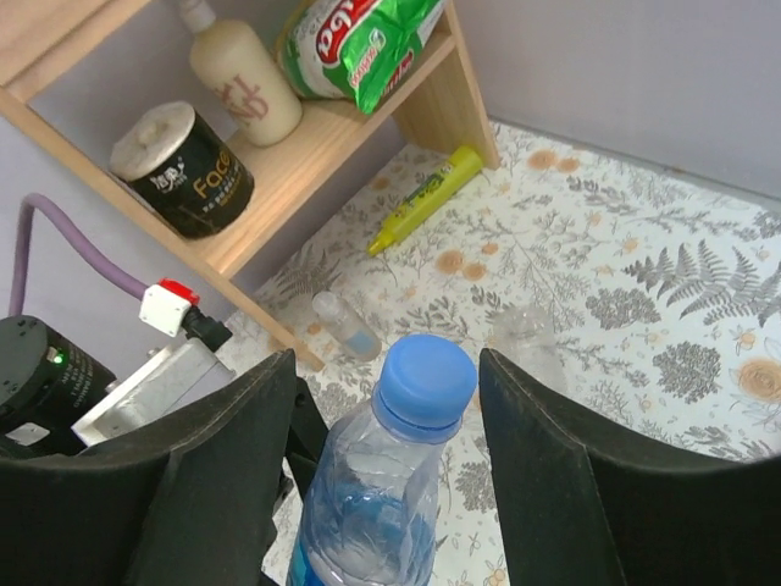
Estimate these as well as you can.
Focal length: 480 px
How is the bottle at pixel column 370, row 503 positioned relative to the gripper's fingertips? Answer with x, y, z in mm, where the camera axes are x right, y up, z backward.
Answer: (-6, -57, -28)
